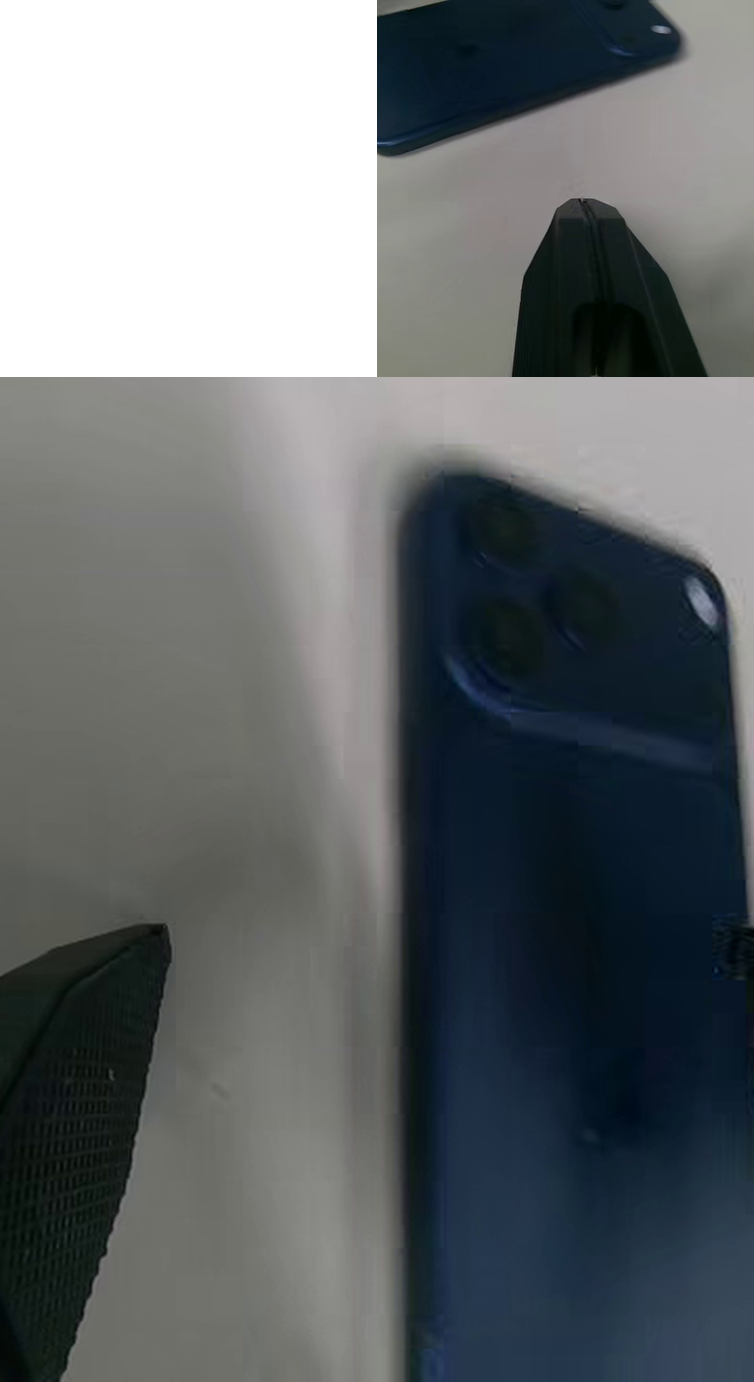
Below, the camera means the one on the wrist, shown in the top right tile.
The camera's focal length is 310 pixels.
From this vantage point, how far off is the spot at (618,255)? Use metres. Roughly is fine. 0.06 m
Compute the norm of the vector from the spot at (574,229) to the spot at (671,39). Use metres. Roughly is fine. 0.12 m
Judging from the image, how far is the spot at (416,161) from the spot at (618,255)? Use metres. Roughly is fine. 0.09 m
how far away is the spot at (574,229) from the camera in this shot
Use metres. Roughly is fine. 0.07 m
If I'm looking through this camera, how far away is the spot at (550,112)? Use metres. Roughly is fine. 0.13 m
What's the distance from my viewpoint to the spot at (671,39)? Use metres. Roughly is fine. 0.15 m
From where this photo was taken, how far away is the spot at (416,161)? Use metres. Roughly is fine. 0.12 m
